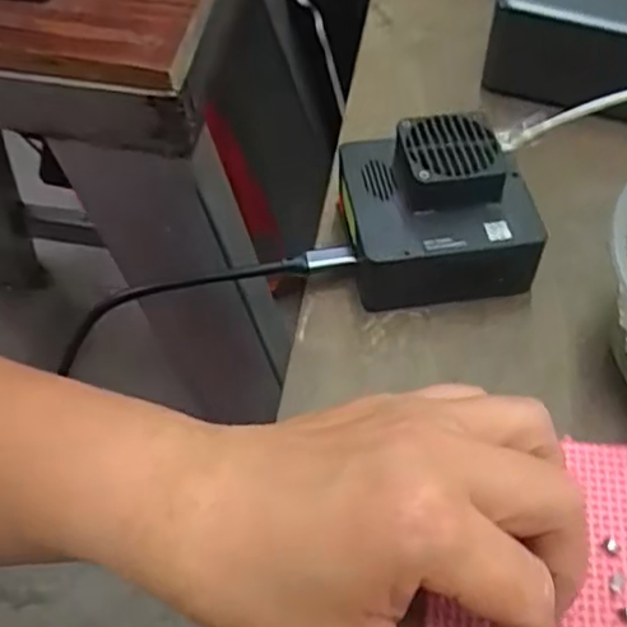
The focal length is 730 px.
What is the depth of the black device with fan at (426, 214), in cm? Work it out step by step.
Opposite edges: (345, 226), (545, 227)
Physical size ≈ 8.7 cm
Apparent size = √((545 − 345)² + (227 − 226)²) = 200 px
Depth = focal length × physical size ÷ apparent size = 730 × 8.7 ÷ 200 = 31.8 cm
